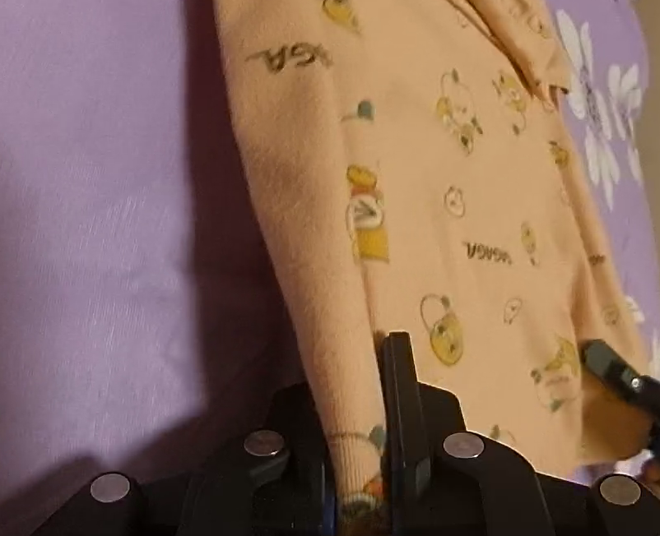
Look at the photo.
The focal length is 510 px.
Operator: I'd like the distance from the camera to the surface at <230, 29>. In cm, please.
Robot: about 11.1 cm
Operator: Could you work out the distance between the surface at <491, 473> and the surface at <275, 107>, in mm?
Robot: about 84 mm
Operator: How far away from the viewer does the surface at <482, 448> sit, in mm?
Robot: about 80 mm
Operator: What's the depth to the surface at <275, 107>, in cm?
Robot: about 10.6 cm
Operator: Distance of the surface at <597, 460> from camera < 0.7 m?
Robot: yes
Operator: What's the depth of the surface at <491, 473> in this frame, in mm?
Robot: about 72 mm
